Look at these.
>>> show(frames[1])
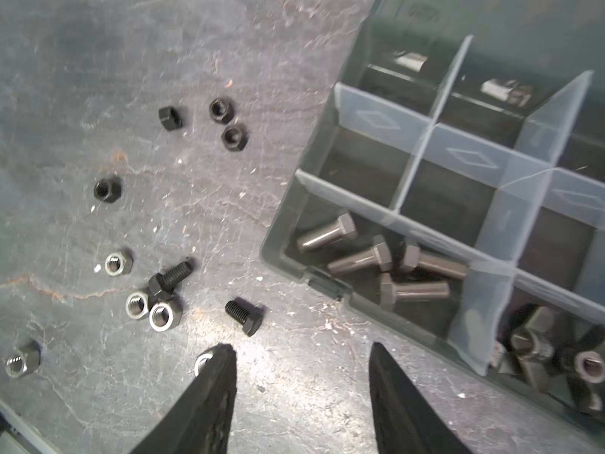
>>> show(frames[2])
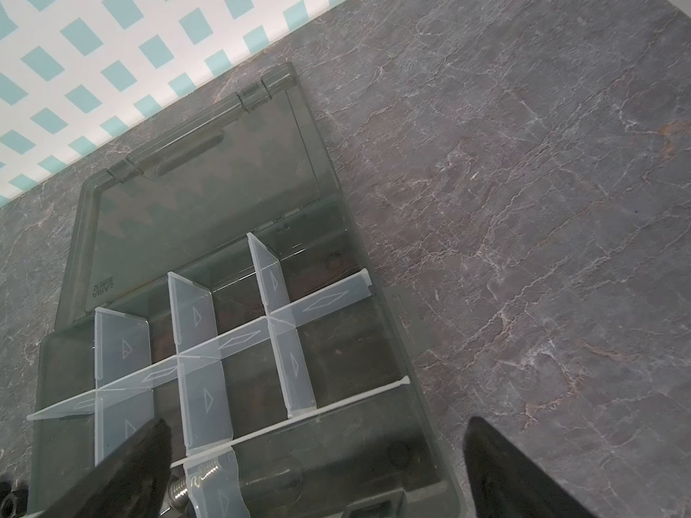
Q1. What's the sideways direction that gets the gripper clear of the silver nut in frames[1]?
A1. right

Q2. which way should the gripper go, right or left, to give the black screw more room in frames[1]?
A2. right

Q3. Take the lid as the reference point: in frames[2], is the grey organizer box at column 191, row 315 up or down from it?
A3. down

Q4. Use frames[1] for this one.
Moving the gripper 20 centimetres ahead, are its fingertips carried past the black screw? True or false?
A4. true

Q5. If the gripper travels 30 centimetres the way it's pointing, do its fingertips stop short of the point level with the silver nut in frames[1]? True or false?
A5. false

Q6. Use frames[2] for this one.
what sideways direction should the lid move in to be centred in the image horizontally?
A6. right

